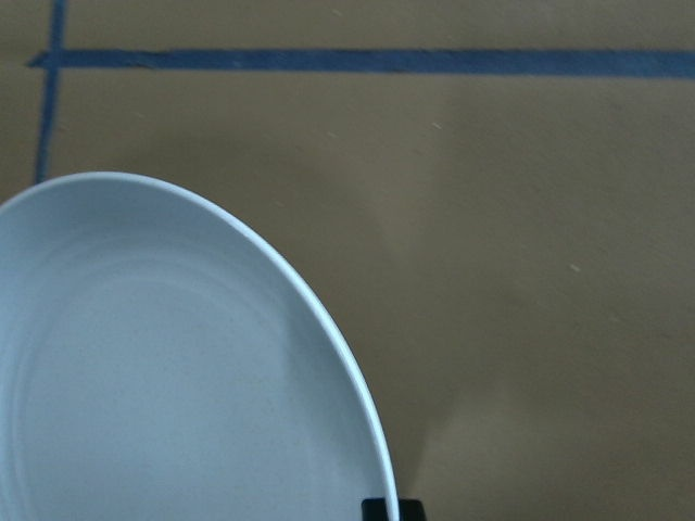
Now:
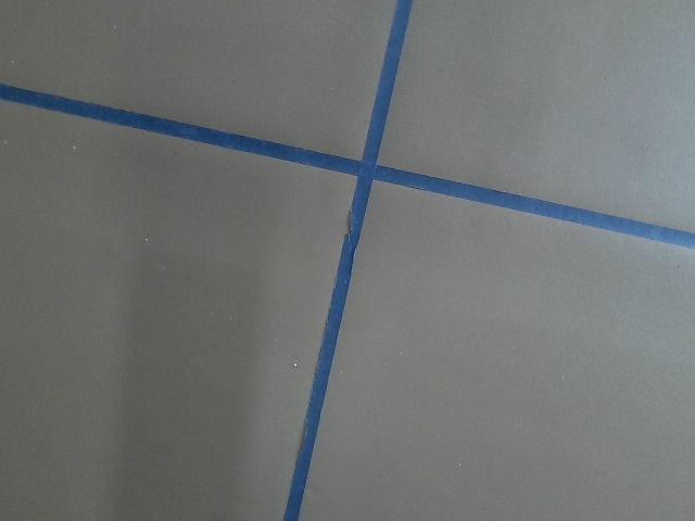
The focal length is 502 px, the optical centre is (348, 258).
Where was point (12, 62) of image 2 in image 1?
[344, 19]
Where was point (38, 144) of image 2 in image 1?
[386, 133]
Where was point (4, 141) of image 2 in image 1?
[337, 136]
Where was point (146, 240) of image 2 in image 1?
[576, 268]
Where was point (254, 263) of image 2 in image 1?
out of view
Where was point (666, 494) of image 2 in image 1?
out of view
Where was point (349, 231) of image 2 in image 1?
out of view
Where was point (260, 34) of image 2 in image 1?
out of view
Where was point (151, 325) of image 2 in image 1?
[596, 422]
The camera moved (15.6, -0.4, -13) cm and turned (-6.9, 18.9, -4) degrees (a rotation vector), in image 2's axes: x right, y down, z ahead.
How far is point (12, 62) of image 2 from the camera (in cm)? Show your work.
Same point in image 1: (344, 19)
Lens distortion: small
Corrected for the turn = (344, 19) rotated by (6.9, -18.9, 4) degrees = (187, -83)
Shift in x = 187 - 12 = 175 px
Pixels from centre = 187 - 348 = -161 px
Depth = (focal length · move right - pixels from centre · move ahead) / shift = (502 · 15.6 - (-161) · (-13)) / 175 = (7831.2 - 2093) / 175 = 5738.2 / 175 = 32.8 cm
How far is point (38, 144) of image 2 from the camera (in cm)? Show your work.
Same point in image 1: (386, 133)
Lens distortion: small
Corrected for the turn = (386, 133) rotated by (6.9, -18.9, 4) degrees = (227, 59)
Shift in x = 227 - 38 = 189 px
Pixels from centre = 227 - 348 = -121 px
Depth = (focal length · move right - pixels from centre · move ahead) / shift = (502 · 15.6 - (-121) · (-13)) / 189 = (7831.2 - 1573) / 189 = 6258.2 / 189 = 33.1 cm
